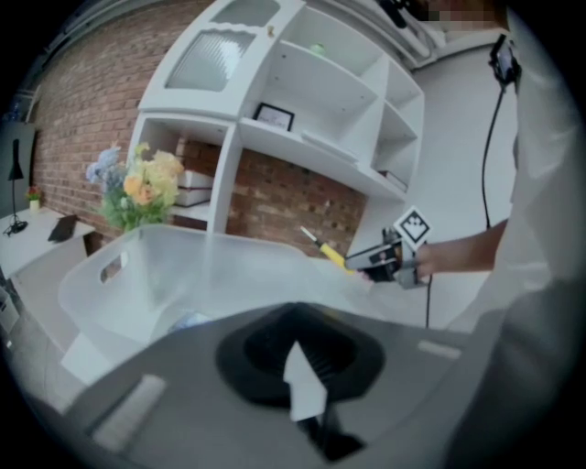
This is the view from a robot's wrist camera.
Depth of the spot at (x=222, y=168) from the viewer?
About 29.5 centimetres
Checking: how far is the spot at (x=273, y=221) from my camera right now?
About 69.0 centimetres
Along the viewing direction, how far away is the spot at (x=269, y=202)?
About 65.4 centimetres
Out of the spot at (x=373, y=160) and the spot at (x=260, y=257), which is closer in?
The spot at (x=260, y=257)
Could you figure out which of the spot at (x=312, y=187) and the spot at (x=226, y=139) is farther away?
The spot at (x=312, y=187)
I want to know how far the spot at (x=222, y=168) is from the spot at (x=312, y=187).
About 48.5 centimetres
